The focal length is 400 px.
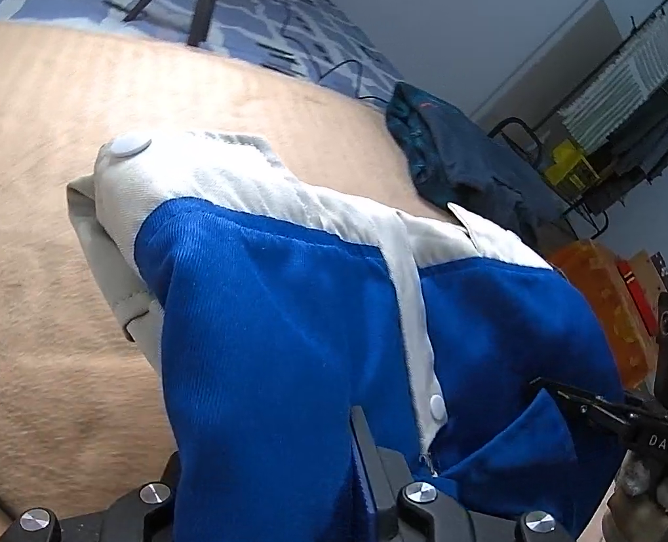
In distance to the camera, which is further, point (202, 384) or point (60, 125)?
point (60, 125)

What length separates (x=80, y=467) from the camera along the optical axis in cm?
14.2

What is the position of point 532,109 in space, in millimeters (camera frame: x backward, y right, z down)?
(-2301, 1346, -1102)

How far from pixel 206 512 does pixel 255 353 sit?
3.5 cm

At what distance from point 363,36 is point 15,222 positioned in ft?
4.083

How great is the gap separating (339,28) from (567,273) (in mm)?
1505

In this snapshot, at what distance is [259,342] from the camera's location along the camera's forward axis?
86 mm

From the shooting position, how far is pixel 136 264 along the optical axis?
0.324 ft

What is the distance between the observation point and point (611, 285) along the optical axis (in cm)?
157.7

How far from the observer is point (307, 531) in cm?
7.2

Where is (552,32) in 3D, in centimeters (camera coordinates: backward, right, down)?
(-178.9, 132.0, -142.8)

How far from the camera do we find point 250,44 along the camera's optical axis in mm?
570

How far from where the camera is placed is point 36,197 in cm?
20.1

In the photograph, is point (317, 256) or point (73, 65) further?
point (73, 65)

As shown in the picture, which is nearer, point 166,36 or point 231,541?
point 231,541

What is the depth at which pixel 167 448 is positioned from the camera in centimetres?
17.2

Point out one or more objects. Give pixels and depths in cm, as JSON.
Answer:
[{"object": "orange box", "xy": [605, 292], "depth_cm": 159.2}, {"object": "dark blue garment", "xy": [453, 156], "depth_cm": 50.7}]

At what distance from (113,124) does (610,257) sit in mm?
2333
